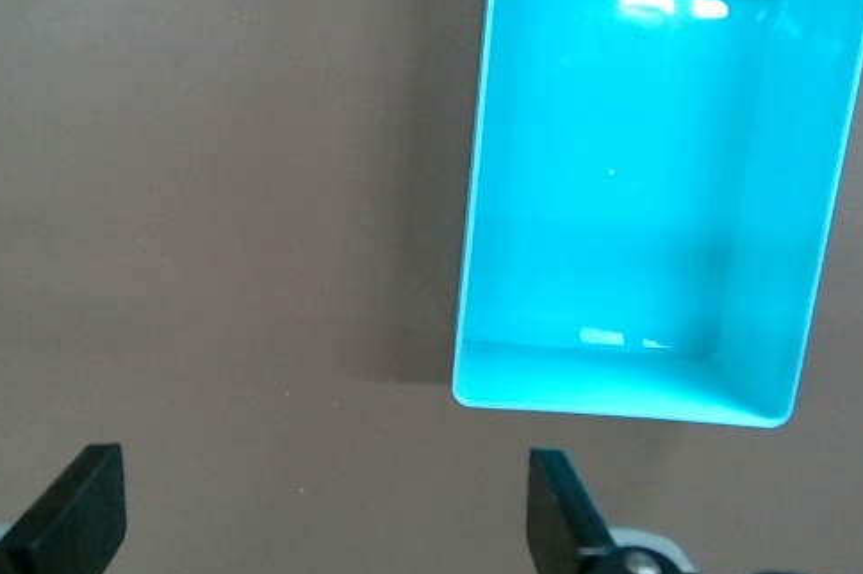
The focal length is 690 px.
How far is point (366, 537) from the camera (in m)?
0.62
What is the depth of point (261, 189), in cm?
56.5
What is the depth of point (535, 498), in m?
0.14
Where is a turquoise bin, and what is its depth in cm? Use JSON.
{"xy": [669, 81], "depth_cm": 53.7}
